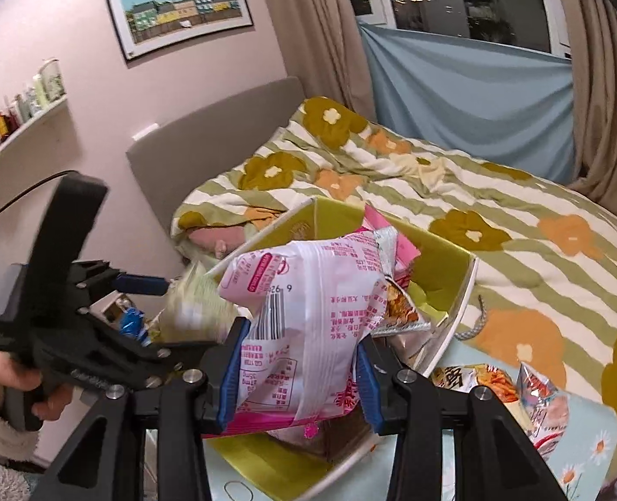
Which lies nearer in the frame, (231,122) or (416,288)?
(416,288)

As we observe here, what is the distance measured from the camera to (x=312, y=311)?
0.304 ft

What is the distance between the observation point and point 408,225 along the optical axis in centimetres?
31.7

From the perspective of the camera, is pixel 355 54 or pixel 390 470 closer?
pixel 390 470

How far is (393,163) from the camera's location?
3.180 feet

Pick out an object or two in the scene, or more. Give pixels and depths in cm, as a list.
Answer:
- pink packet (314, 309): 9.3 cm

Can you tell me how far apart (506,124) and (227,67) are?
148.8cm

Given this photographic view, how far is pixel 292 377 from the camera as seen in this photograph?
0.299 ft

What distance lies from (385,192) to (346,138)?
304 mm

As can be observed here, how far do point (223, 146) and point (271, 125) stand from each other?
0.313 meters

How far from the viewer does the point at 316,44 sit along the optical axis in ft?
3.786

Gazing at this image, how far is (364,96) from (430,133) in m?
0.437

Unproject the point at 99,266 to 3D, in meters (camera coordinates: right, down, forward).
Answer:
(-0.183, 0.013, 0.182)

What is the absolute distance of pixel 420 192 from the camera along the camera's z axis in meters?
0.883

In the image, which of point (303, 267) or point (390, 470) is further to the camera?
point (390, 470)

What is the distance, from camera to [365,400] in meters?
0.078

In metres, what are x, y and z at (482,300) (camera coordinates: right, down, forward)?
(0.411, 0.114, 0.523)

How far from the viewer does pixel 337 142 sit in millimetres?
1060
